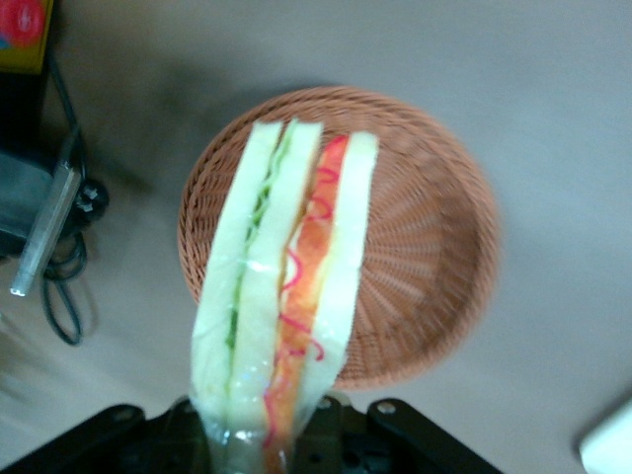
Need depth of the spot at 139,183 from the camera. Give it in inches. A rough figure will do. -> 16
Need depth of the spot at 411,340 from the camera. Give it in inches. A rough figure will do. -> 15
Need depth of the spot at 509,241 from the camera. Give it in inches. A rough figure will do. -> 15
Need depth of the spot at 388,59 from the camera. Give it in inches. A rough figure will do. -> 13
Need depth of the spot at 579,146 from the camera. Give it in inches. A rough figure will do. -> 13
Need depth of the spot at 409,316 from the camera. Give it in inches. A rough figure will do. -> 16
